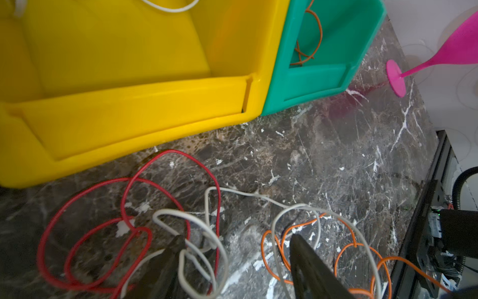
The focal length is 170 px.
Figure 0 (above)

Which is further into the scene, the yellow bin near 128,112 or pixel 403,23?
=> pixel 403,23
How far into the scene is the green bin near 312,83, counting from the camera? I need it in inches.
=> 5.4in
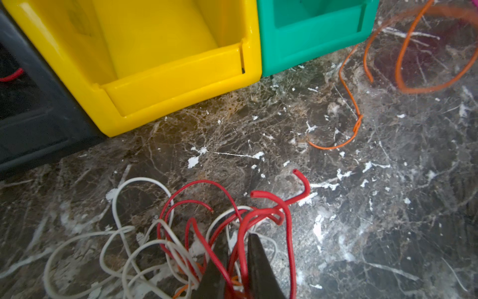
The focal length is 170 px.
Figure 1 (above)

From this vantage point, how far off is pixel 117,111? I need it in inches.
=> 4.1in
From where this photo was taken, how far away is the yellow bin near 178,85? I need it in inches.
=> 4.5in
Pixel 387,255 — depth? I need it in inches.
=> 5.4in
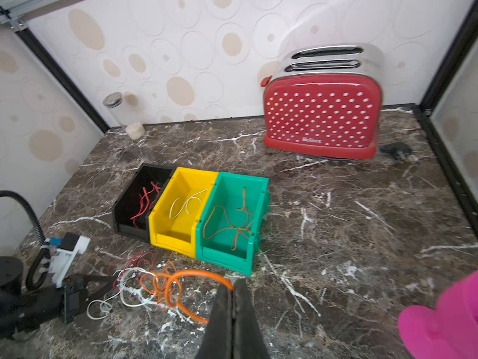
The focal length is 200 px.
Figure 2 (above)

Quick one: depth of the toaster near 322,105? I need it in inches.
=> 17.1in
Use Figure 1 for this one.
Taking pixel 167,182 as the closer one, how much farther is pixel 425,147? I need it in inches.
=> 1.4in
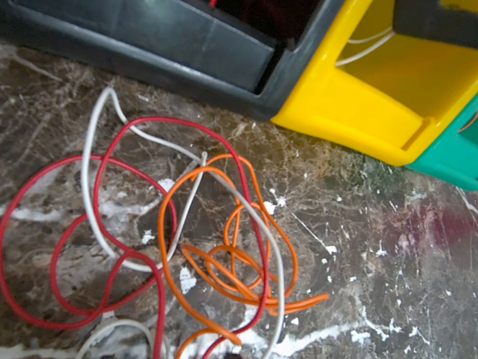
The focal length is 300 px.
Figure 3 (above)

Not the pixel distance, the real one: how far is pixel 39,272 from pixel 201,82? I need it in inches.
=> 3.4in
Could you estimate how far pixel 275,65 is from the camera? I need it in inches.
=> 4.9in
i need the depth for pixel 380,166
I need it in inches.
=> 10.5in
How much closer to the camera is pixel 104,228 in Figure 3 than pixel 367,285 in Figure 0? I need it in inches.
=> 3.3in
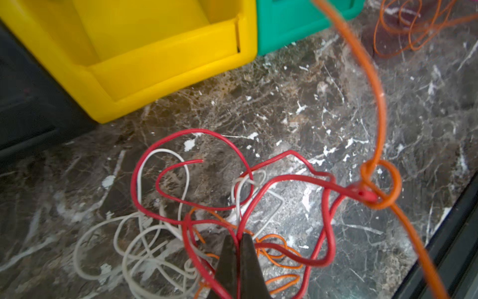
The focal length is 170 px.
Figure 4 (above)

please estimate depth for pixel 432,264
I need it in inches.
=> 6.7in
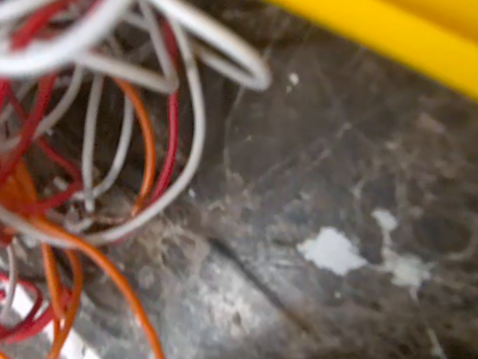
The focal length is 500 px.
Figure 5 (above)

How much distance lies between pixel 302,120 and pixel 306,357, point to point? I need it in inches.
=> 1.6in
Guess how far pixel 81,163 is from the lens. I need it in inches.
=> 4.5in
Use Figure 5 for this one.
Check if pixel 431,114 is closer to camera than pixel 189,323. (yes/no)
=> yes
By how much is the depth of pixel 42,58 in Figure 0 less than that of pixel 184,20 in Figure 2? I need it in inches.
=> 18.3in
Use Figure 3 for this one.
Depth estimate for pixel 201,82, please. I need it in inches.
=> 4.5in
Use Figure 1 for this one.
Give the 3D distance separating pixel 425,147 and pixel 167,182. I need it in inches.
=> 9.9in
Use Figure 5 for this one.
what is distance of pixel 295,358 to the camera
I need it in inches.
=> 3.9in
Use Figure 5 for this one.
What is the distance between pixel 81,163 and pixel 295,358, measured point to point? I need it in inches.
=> 2.4in
